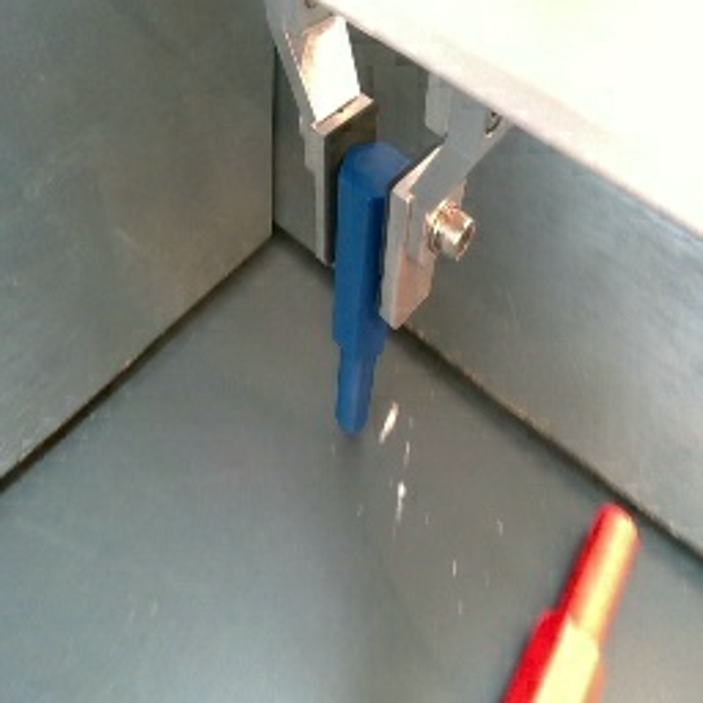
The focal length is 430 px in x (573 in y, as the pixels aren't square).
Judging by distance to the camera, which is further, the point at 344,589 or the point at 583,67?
the point at 344,589

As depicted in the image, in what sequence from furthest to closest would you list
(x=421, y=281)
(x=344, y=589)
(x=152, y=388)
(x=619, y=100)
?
1. (x=152, y=388)
2. (x=344, y=589)
3. (x=421, y=281)
4. (x=619, y=100)

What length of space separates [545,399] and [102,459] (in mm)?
210

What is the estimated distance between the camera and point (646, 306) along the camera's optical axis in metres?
0.183

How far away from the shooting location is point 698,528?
173mm

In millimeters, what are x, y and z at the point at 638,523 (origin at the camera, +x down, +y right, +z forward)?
(56, 131, 188)

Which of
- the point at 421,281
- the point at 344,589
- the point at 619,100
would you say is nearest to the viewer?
the point at 619,100

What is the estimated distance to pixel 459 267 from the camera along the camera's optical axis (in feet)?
0.724

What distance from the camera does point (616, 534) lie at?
0.168m

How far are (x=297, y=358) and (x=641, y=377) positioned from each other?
0.161 m

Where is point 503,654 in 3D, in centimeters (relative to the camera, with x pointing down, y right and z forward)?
(8.6, 6.1, 16.3)

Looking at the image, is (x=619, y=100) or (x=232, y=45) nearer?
(x=619, y=100)

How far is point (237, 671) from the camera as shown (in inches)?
6.29

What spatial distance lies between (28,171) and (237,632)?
0.599 feet

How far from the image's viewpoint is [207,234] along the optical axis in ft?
0.815

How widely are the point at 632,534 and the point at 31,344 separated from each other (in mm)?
268

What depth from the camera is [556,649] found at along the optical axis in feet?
0.476

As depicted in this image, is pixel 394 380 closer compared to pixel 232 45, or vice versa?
pixel 394 380

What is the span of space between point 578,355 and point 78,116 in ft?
0.835

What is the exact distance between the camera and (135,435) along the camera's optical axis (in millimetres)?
209

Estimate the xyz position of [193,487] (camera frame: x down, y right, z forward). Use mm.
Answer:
(46, -68, 196)

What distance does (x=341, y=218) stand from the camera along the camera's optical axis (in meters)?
0.139

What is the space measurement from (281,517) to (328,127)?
0.405 feet
